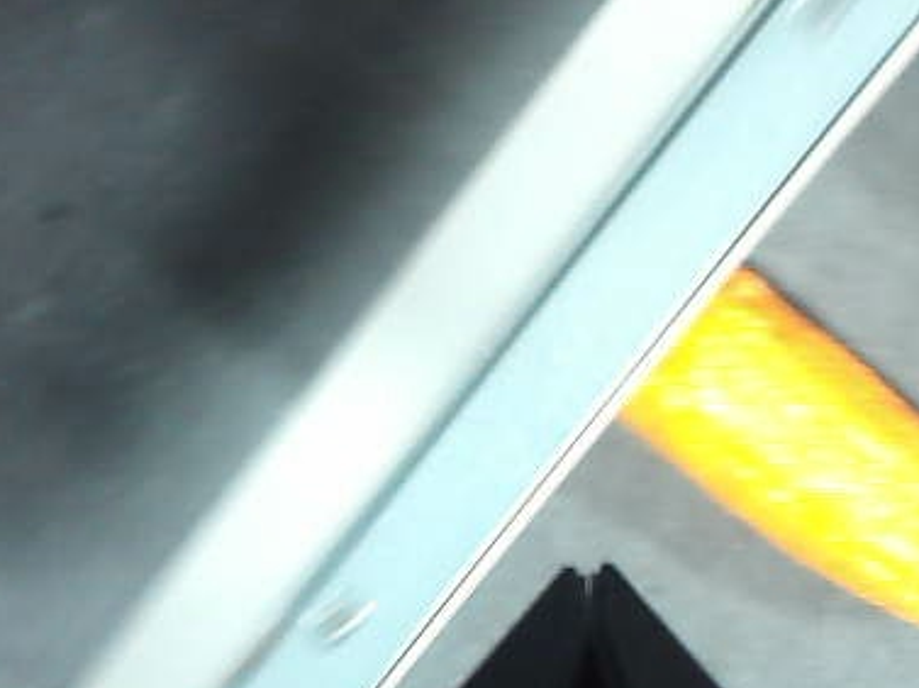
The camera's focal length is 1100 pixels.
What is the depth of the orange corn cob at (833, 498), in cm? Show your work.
Real size ~ 4.4 cm
Edges: (789, 553), (910, 406)
Apparent size = sqrt((910 - 789)**2 + (553 - 406)**2) = 190 px
Depth = focal length * real size / apparent size = 1100 * 4.4 / 190 = 25.5 cm
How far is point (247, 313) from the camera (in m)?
0.258
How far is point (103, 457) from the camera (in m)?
0.260
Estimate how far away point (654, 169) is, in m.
0.183
